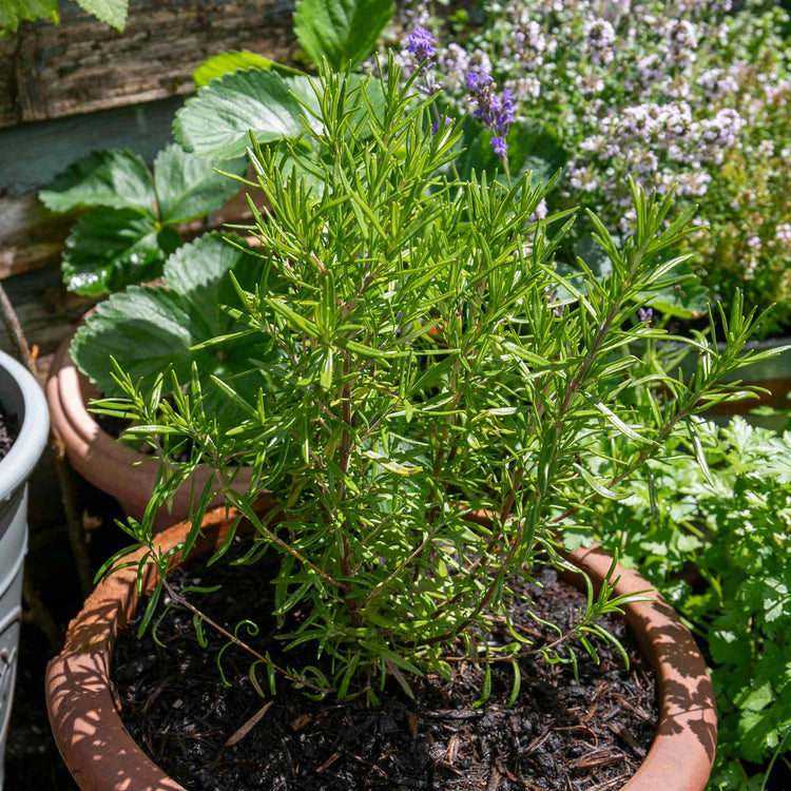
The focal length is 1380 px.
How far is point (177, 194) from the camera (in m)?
0.902
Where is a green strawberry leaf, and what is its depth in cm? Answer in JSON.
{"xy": [175, 324], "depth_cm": 82.6}
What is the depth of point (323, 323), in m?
0.530
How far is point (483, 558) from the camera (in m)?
0.617
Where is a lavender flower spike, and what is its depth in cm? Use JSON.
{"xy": [492, 109], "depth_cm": 70.1}
